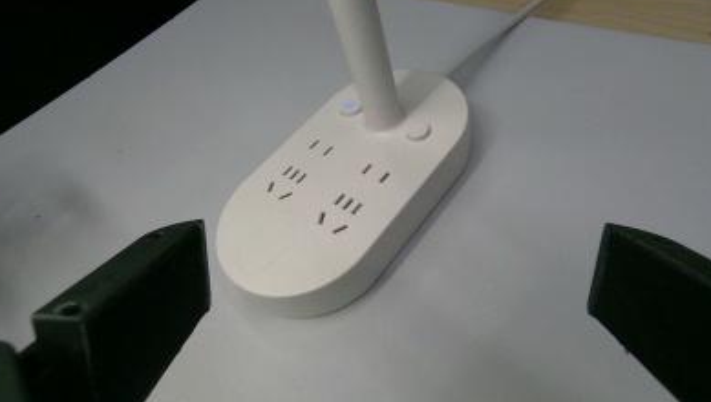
Query: Please report the distance between the lens and pixel (127, 340). (in cm) Format: JSON
Result: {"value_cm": 6.5}
Query: Can you tell me whether pixel (203, 159) or pixel (689, 181) is closer to the camera? Format: JSON
Result: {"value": "pixel (689, 181)"}
Query: How far off is pixel (649, 2) from whoever took this picture (cm)? Format: JSON
Result: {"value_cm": 30.2}
Query: Depth reading at pixel (264, 158) (cm)? Format: JSON
Result: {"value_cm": 30.0}
